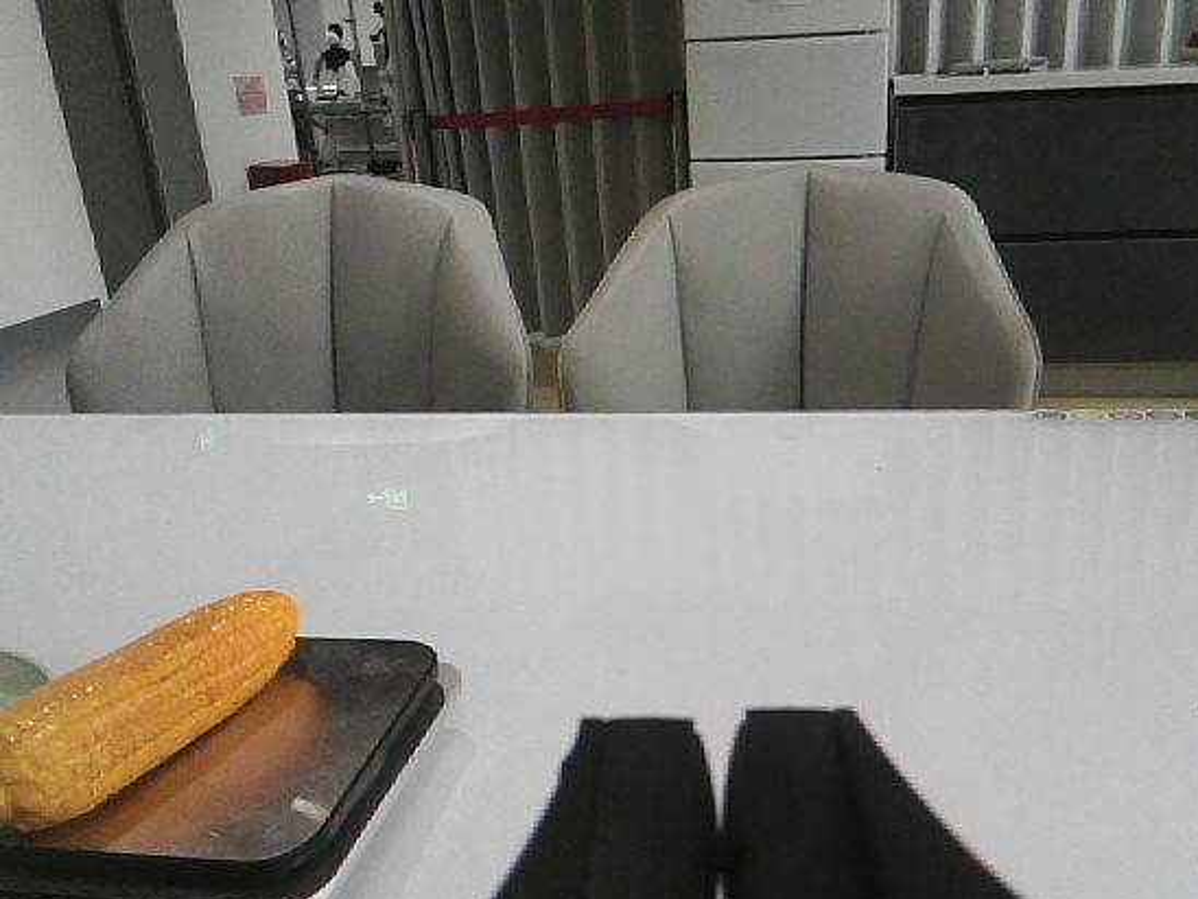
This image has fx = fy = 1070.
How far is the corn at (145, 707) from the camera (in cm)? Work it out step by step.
Physical size ≈ 4.3 cm
Endpoints: (112, 652), (173, 753)
Apparent size = √((173 - 112)² + (753 - 652)²) = 118 px
Distance from the camera = focal length · physical size / apparent size = 1070 · 4.3 / 118 = 39.0 cm
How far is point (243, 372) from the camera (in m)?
1.213
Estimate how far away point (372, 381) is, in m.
1.223
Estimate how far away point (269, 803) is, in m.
0.376
